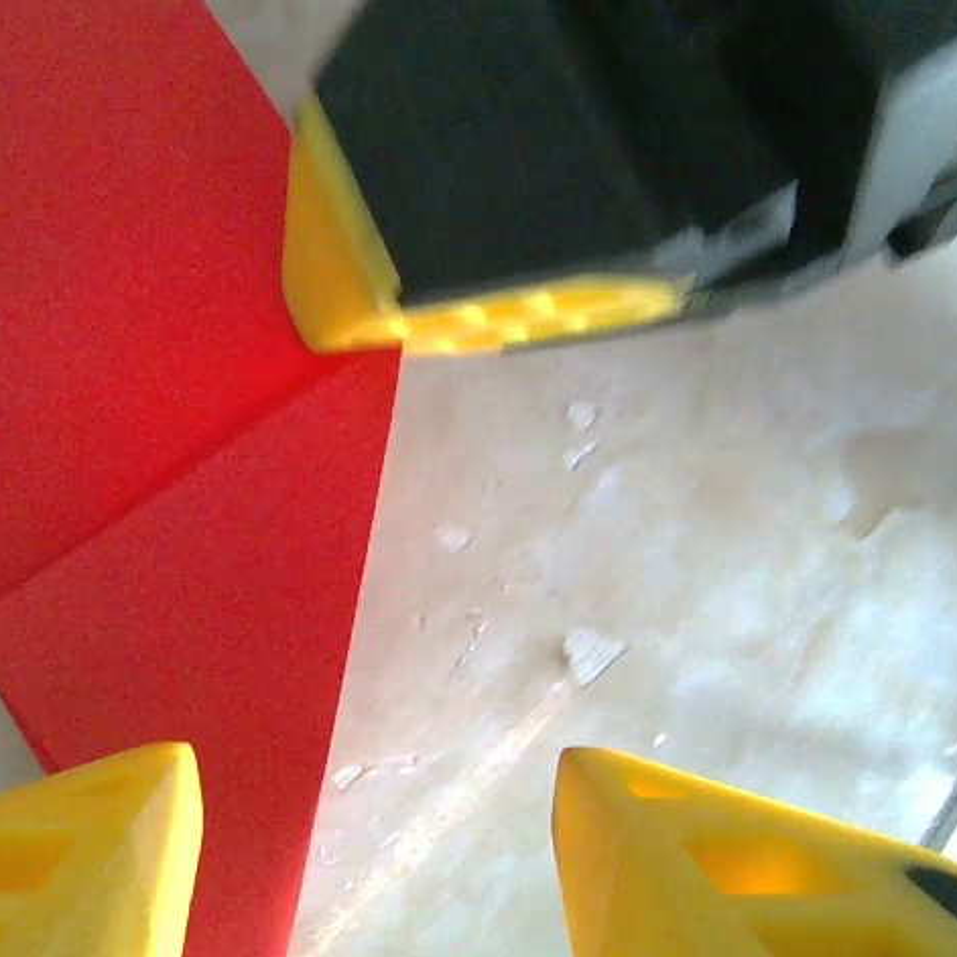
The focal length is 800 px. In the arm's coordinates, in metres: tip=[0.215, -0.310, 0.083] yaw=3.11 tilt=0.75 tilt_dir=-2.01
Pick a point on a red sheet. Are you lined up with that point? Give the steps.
Red sheet: pixel (196, 624)
Spot straight below the gripper: (254, 741)
Error right in the image ~ -0.013 m
Error up in the image ~ 0.023 m
Image right, in the arm's axes = (cos(yaw), sin(yaw)) = (cos(3.11), sin(3.11)) = (-1.000, 0.032)
Image up, in the arm's axes = (-sin(yaw), cos(yaw)) = (-0.032, -1.000)
Move = error right * image right + error up * image up = -0.013 * (-1.000, 0.032) + 0.023 * (-0.032, -1.000) = (0.012, -0.023) m
Target = tip + move = (0.215, -0.310) + (0.012, -0.023) = (0.227, -0.333) m
Length of the move = sqrt(0.012**2 + (-0.023)**2) = 0.026 m
Lined up (within 0.02 m)? 0.026 >= 0.02, so no
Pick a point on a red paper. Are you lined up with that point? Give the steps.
Red paper: pixel (7, 222)
Spot straight below the gripper: (254, 741)
Error right in the image ~ -0.054 m
Error up in the image ~ 0.101 m
Image right, in the arm's axes = (cos(yaw), sin(yaw)) = (cos(3.11), sin(3.11)) = (-1.000, 0.032)
Image up, in the arm's axes = (-sin(yaw), cos(yaw)) = (-0.032, -1.000)
Move = error right * image right + error up * image up = -0.054 * (-1.000, 0.032) + 0.101 * (-0.032, -1.000) = (0.051, -0.103) m
Target = tip + move = (0.215, -0.310) + (0.051, -0.103) = (0.266, -0.413) m
Length of the move = sqrt(0.051**2 + (-0.103)**2) = 0.115 m
Lined up (within 0.02 m)? 0.115 >= 0.02, so no
